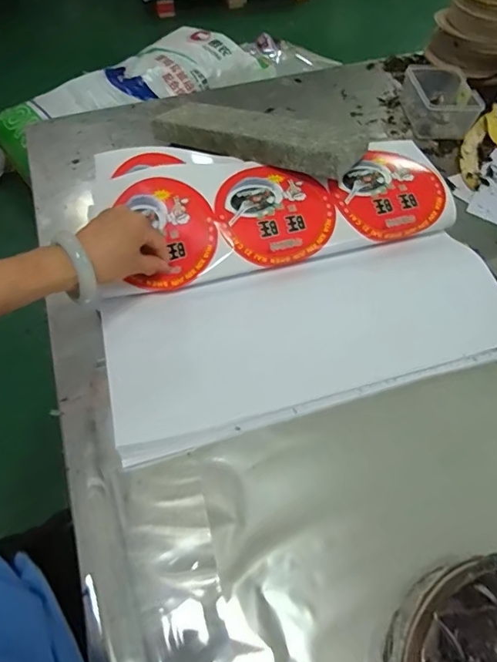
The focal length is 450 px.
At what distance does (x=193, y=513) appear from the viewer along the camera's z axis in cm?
42.4

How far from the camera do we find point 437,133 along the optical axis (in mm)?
697

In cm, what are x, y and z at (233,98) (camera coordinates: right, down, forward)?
(-2.6, -42.2, 74.0)

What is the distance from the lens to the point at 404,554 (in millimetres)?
411

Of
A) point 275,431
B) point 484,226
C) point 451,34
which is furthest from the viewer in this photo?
point 451,34

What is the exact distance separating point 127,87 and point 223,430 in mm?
1265

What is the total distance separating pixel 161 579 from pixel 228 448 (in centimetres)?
11.2

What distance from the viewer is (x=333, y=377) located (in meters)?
0.478

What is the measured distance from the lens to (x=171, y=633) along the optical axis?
378mm

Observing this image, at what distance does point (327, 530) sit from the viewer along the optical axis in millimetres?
423

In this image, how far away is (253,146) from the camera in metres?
0.542

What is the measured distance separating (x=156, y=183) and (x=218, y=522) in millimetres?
364

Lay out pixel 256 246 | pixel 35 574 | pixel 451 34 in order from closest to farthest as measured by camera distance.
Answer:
1. pixel 35 574
2. pixel 256 246
3. pixel 451 34

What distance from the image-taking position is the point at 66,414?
45.4cm

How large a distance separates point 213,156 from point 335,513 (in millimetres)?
416

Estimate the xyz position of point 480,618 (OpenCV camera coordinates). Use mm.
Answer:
(149, 179, 349)

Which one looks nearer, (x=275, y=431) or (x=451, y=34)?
(x=275, y=431)

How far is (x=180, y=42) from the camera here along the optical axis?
139.5 centimetres

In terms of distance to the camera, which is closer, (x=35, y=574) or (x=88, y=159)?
(x=35, y=574)

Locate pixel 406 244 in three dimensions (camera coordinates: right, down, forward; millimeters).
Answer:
(194, -113, 560)

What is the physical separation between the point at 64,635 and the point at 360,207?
0.481 m

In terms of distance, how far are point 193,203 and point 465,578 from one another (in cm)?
41.6

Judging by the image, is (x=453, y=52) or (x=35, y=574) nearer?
(x=35, y=574)
